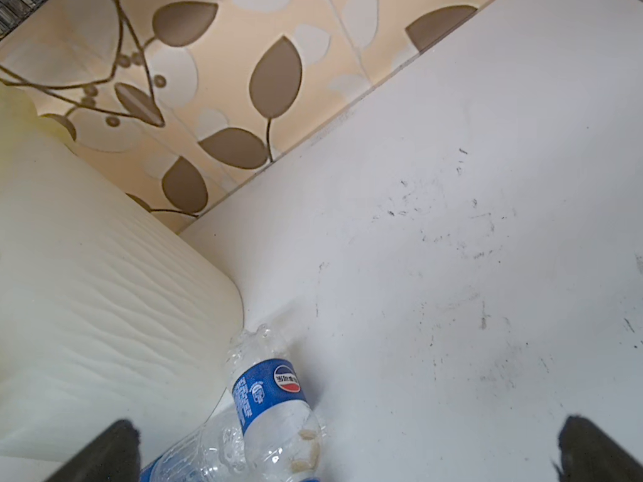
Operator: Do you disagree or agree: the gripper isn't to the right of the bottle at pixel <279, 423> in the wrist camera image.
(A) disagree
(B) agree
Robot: A
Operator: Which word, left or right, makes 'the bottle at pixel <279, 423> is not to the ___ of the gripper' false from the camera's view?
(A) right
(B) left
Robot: B
